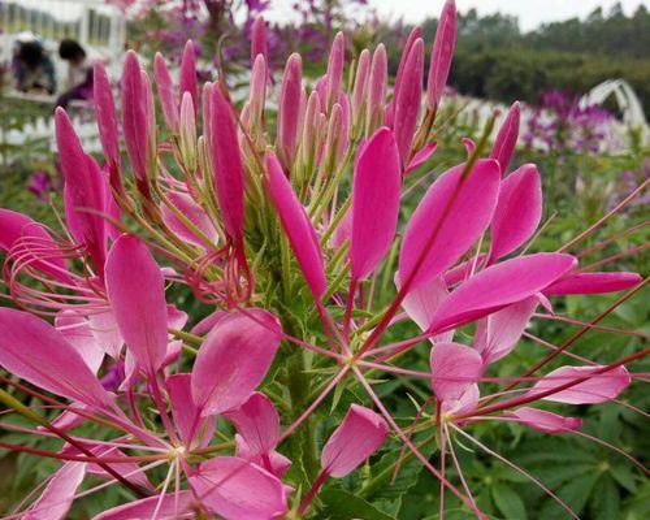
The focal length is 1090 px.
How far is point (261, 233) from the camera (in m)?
0.207
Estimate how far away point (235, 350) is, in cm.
17.4
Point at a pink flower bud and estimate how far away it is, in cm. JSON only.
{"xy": [226, 164], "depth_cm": 17.4}
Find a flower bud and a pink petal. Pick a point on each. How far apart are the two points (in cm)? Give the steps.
Flower bud: pixel (408, 102), depth ~ 20.1 cm
Pink petal: pixel (82, 191), depth ~ 18.6 cm
Offset across the image ~ 6.0 cm
Depth offset = 20.1 - 18.6 = 1.5 cm
Distance = sqrt(offset across the image**2 + depth offset**2) = sqrt(6.0**2 + 1.5**2) = 6.2 cm
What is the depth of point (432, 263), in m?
0.175
